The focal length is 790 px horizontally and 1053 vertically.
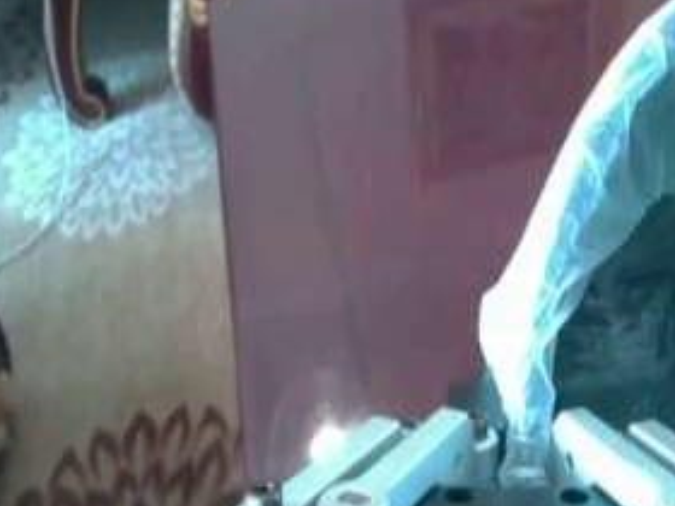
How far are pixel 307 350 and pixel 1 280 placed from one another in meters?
0.957

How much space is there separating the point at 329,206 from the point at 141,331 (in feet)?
2.233

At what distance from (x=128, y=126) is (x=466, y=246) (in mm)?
1059

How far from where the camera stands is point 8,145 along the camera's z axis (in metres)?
1.644

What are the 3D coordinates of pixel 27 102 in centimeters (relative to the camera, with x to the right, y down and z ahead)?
(-62.2, -23.7, 170.3)

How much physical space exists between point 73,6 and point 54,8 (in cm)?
3.1

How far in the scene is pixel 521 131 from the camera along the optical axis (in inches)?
31.73

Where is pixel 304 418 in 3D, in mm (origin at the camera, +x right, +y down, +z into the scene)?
(-22, 97, 652)

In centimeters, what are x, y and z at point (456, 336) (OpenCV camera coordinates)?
(10.4, 5.3, 67.1)

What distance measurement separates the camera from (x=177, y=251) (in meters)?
1.457

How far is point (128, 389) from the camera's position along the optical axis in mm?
1321

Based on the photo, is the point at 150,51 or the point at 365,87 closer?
the point at 365,87

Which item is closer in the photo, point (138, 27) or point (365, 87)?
point (365, 87)

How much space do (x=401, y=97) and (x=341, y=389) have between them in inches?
11.79

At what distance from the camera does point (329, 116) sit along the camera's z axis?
0.860 metres

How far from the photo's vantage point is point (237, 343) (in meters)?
0.714

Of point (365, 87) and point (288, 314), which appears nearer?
point (288, 314)

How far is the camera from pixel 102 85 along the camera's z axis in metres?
1.593

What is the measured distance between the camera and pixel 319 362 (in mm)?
680

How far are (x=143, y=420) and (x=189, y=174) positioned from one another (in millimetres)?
393

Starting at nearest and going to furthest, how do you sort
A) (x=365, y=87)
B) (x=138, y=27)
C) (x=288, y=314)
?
(x=288, y=314) < (x=365, y=87) < (x=138, y=27)

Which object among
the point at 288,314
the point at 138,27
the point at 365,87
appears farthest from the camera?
the point at 138,27

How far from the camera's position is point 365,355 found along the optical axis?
0.676m
